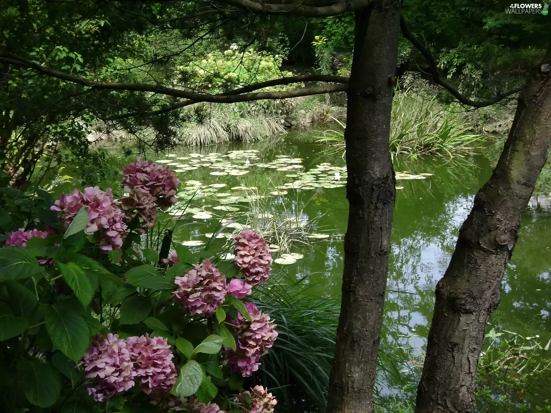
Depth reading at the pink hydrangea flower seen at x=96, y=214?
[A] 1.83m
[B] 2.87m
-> A
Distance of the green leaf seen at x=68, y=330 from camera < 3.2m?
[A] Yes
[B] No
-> A
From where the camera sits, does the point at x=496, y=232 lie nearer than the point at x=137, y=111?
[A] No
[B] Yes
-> B
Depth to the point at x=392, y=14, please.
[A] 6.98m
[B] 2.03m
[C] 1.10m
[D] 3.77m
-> B
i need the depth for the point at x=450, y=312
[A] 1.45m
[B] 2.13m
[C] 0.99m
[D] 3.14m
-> B
